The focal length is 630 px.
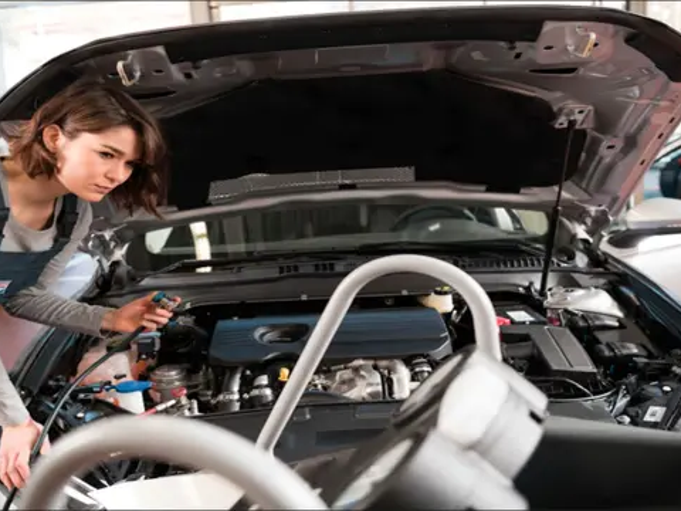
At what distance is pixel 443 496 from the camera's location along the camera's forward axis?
0.58 metres

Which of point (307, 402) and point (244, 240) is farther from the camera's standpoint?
point (244, 240)

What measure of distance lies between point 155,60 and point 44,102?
0.84ft

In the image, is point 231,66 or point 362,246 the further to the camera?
point 362,246

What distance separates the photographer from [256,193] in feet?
6.27

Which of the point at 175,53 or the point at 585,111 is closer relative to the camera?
the point at 175,53

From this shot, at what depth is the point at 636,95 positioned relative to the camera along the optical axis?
1.57m

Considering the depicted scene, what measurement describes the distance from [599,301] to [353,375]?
0.84 m

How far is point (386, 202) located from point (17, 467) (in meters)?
1.26

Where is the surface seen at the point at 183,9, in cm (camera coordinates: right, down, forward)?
(-132, -207, 527)

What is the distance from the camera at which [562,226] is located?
2.25 metres

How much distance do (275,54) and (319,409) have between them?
0.77 meters

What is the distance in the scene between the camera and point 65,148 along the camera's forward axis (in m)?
1.18

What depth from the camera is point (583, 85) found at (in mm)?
1577

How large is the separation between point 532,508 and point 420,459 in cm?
35

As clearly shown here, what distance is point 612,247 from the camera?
2.68 meters

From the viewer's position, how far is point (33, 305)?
146 centimetres

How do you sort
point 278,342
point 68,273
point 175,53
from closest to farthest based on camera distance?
point 175,53 → point 278,342 → point 68,273

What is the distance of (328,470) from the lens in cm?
79

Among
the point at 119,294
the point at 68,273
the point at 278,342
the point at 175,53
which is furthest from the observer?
the point at 68,273

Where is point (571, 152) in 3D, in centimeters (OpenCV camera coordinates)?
(66, -30, 186)

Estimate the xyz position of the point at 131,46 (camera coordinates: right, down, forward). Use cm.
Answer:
(-42, -42, 126)

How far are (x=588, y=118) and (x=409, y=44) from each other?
598 mm
